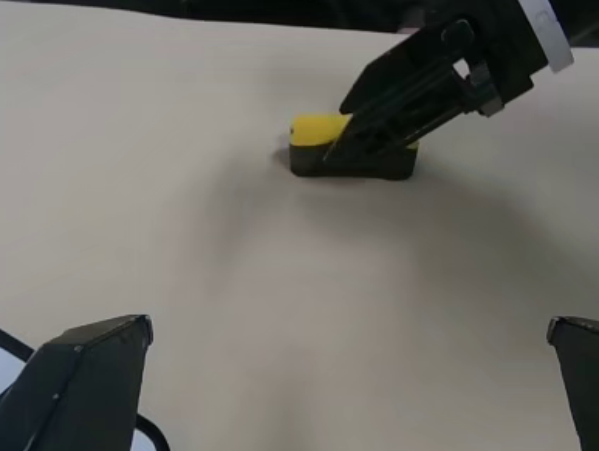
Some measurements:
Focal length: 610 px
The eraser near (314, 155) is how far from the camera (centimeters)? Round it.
34 cm
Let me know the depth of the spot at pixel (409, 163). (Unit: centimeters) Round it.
34 cm
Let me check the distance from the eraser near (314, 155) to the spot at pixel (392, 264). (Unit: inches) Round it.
3 in
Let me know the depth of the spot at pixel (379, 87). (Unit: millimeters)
310 mm
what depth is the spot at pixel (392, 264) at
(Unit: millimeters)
306 mm
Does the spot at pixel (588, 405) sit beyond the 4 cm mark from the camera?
yes
